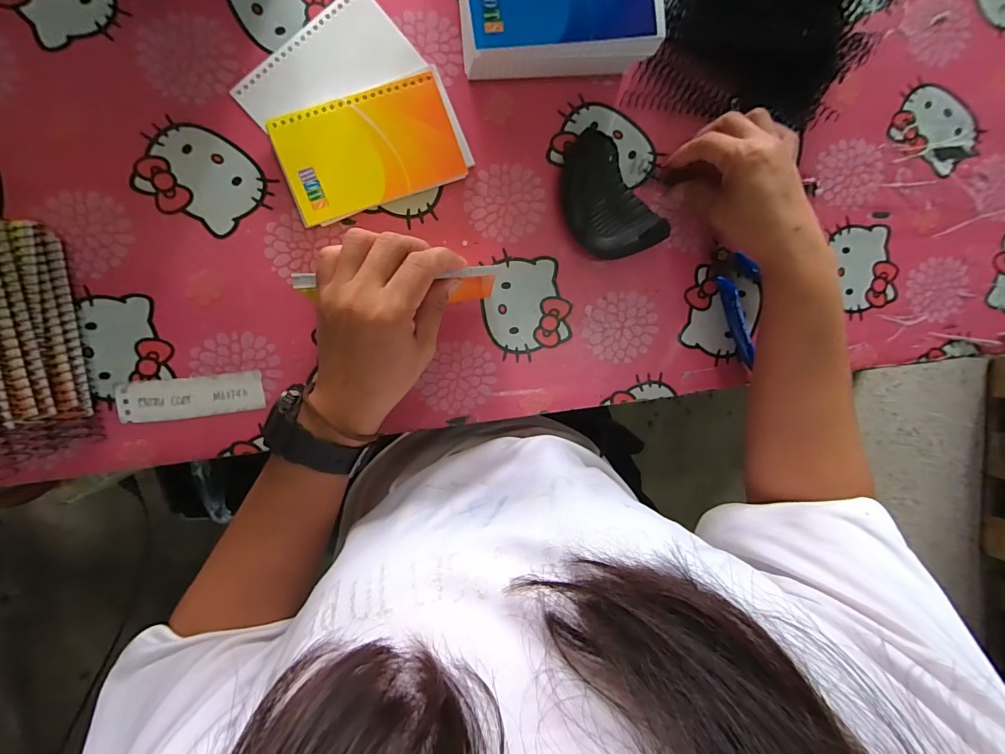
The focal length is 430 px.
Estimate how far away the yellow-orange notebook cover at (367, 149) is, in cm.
33.7
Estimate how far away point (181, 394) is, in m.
0.341
